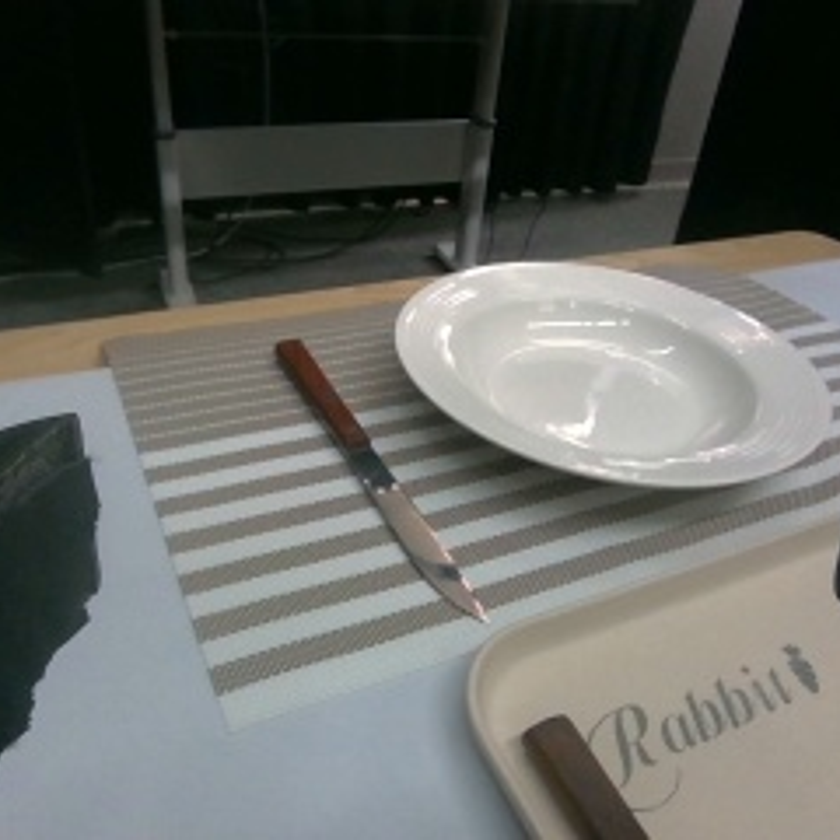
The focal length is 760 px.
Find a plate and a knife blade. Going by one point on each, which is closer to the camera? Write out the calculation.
Plate: pixel (624, 379), depth ≈ 41.7 cm
Knife blade: pixel (407, 526), depth ≈ 31.5 cm
Compare the depths: 31.5 < 41.7
Closer to the camera: knife blade
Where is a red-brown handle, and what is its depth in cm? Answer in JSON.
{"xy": [299, 365], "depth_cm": 40.0}
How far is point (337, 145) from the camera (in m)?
1.780
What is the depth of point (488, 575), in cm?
29.9
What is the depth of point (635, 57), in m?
2.433
